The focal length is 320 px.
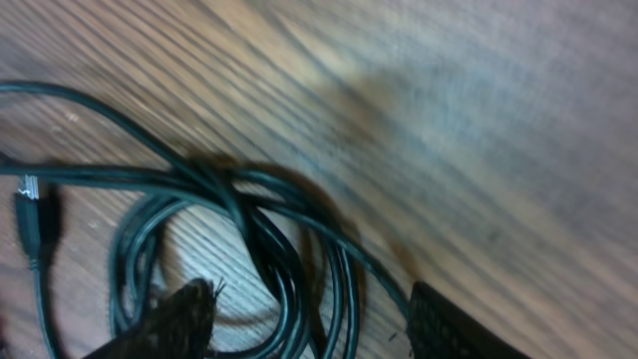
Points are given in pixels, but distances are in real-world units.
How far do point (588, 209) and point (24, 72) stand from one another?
23.8cm

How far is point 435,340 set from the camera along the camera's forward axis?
0.248 feet

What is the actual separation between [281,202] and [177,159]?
4.7 cm

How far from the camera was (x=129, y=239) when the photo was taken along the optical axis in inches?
5.60

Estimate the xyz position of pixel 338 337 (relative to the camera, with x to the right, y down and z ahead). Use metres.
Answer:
(0.004, 0.030, 0.061)

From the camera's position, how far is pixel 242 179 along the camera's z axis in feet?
0.43

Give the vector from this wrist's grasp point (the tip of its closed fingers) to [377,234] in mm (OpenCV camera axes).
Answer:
(25, -12, 35)

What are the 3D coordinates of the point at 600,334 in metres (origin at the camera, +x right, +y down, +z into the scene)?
(0.109, 0.060, 0.123)

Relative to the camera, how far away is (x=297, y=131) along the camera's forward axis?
12.9 cm

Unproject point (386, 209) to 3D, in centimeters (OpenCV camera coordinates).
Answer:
(2.8, 1.3, 12.8)

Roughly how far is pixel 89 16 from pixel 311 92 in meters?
0.10

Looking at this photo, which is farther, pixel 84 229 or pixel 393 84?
pixel 84 229

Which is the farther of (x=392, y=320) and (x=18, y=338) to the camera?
(x=18, y=338)

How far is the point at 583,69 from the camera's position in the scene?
4.41 inches

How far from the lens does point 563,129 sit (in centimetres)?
11.5

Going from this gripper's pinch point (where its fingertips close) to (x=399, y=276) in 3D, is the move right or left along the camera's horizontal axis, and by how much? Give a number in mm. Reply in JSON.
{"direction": "right", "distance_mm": 34}

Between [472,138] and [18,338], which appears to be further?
[18,338]

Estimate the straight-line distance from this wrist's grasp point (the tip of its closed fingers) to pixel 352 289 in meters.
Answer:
0.04

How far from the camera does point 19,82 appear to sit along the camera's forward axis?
141 mm

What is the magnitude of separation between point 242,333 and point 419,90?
127 millimetres

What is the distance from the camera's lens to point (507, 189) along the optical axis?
121 millimetres

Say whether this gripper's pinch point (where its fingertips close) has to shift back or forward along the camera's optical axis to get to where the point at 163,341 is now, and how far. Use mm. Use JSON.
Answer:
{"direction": "back", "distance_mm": 28}

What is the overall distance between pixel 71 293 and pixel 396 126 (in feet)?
0.56

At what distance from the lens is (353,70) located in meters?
0.12

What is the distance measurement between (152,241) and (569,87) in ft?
0.57
